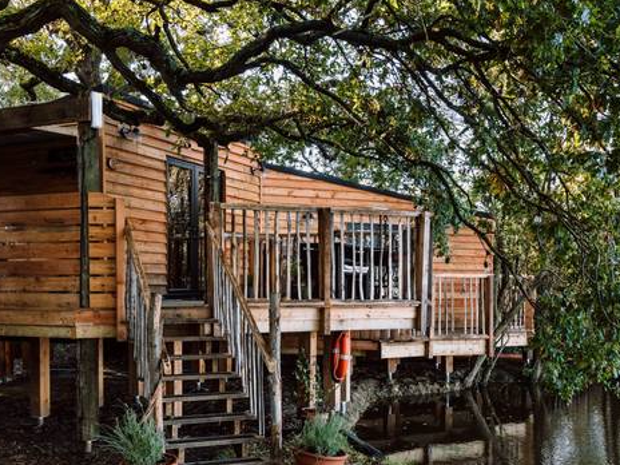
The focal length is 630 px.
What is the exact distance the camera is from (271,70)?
9496mm

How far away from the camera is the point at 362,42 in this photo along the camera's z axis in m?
5.53

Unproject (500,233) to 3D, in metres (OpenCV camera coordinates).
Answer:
(3.50, 0.01, 11.39)

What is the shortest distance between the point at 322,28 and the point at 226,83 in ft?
21.0

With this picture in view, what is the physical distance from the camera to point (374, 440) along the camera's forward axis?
34.4ft

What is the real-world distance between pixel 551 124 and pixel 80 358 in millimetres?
5347

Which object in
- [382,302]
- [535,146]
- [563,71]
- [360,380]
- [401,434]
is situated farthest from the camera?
[360,380]

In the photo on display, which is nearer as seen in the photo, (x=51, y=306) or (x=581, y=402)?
(x=51, y=306)

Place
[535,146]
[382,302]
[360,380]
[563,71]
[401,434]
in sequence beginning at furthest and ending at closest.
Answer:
1. [360,380]
2. [401,434]
3. [382,302]
4. [535,146]
5. [563,71]

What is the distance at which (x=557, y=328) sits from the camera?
533 centimetres

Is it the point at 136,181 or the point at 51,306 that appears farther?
the point at 136,181

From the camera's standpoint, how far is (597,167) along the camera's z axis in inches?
185

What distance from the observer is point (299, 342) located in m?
10.4

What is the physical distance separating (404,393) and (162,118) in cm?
886

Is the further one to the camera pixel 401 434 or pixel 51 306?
pixel 401 434

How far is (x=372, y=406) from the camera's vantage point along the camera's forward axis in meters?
13.0

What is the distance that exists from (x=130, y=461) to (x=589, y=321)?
397cm

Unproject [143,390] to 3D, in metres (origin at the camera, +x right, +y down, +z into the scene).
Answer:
(-1.64, 1.57, 6.37)

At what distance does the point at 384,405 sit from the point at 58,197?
8.54 meters

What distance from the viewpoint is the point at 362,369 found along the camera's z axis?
15430 millimetres

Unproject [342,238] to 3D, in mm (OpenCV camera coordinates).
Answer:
(400, 73, 7620)

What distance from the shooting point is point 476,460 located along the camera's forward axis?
952 centimetres

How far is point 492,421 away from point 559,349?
24.1ft
